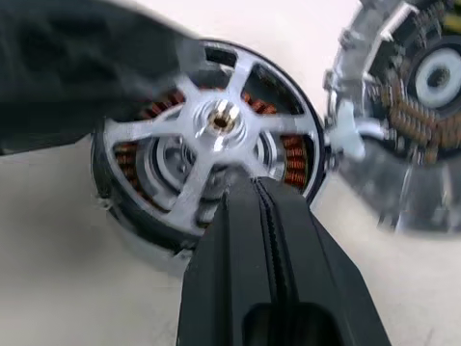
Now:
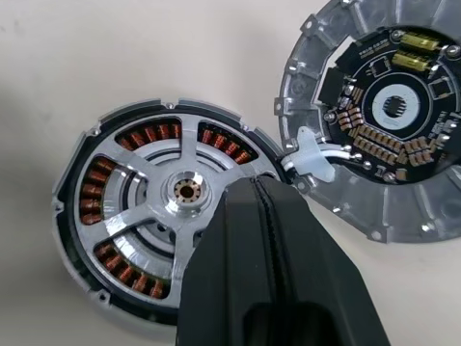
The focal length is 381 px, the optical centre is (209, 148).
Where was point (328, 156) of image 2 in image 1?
[362, 134]
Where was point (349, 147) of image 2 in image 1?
[387, 124]
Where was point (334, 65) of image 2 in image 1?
[388, 35]
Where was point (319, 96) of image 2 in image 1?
[369, 70]
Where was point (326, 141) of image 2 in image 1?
[367, 115]
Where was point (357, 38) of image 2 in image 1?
[412, 2]
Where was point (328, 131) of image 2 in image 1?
[369, 106]
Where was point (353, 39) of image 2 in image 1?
[408, 6]
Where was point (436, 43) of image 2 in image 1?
out of view
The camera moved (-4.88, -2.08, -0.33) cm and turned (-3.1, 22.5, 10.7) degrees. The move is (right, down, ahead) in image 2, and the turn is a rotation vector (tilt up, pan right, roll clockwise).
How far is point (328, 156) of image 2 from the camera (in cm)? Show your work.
Same point in image 1: (362, 134)
Lens distortion: small
Without the rotation = (362, 134) rotated by (3.1, -22.5, -10.7) degrees = (199, 102)
Disparity in x = 199 - 328 = -129 px
Pixels from centre = 199 - 209 = -10 px
Depth = (focal length · move right - pixels from centre · move ahead) / disparity = (381 · (-4.88) - (-10) · (-0.33)) / (-129) = (-1859.28 - 3.3) / (-129) = -1862.58 / (-129) = 14.4 cm
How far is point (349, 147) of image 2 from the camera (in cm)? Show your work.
Same point in image 1: (387, 124)
Lens distortion: small
Without the rotation = (387, 124) rotated by (3.1, -22.5, -10.7) degrees = (219, 90)
Disparity in x = 219 - 349 = -130 px
Pixels from centre = 219 - 209 = 10 px
Depth = (focal length · move right - pixels from centre · move ahead) / disparity = (381 · (-4.88) - 10 · (-0.33)) / (-130) = (-1859.28 - (-3.3)) / (-130) = -1855.98 / (-130) = 14.3 cm
